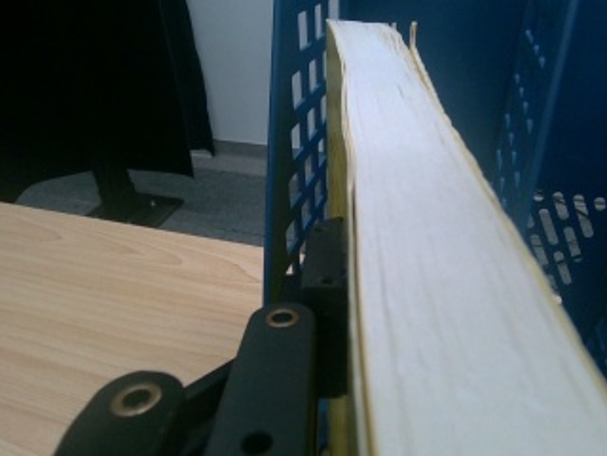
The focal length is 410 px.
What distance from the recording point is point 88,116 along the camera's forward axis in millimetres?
1365

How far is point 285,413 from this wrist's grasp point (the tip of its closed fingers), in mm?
61

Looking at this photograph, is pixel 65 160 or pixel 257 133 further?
pixel 257 133

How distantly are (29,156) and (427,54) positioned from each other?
1.52 metres

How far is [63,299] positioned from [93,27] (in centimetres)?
116.3

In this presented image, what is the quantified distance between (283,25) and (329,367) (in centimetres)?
10.2

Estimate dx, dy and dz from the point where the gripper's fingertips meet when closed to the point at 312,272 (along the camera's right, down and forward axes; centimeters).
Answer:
(-1.7, 0.3, -2.1)

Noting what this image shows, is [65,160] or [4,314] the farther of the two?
[65,160]

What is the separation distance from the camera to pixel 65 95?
1353 mm

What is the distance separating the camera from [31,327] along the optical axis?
0.35 meters

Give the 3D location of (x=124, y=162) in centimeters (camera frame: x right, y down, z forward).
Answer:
(-63.1, -23.3, 152.4)

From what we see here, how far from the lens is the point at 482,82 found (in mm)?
194

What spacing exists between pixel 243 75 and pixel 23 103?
78.3cm

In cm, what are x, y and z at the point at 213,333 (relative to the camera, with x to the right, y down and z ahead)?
(-7.0, 8.3, 33.3)

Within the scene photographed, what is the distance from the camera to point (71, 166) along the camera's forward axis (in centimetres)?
151.6

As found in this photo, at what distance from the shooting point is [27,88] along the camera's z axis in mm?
1323

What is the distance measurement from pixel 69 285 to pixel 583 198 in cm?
41.1

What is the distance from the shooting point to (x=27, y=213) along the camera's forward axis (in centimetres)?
49.5

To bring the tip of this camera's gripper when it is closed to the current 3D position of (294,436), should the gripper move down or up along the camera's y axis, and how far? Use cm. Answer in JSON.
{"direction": "down", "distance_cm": 2.1}

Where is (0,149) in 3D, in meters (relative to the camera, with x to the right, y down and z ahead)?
(-0.895, -0.235, 1.306)

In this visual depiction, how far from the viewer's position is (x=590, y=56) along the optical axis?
0.18 meters

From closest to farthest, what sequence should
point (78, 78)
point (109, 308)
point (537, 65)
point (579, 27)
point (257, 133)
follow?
point (537, 65) → point (579, 27) → point (109, 308) → point (78, 78) → point (257, 133)

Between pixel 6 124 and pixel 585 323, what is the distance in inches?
60.59

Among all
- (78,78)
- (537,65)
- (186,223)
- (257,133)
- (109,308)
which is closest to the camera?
(537,65)

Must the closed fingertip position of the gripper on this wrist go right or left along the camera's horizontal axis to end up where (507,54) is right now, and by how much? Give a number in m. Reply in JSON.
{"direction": "right", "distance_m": 0.076}

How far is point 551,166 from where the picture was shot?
21.0cm

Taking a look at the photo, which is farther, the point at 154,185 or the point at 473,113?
the point at 154,185
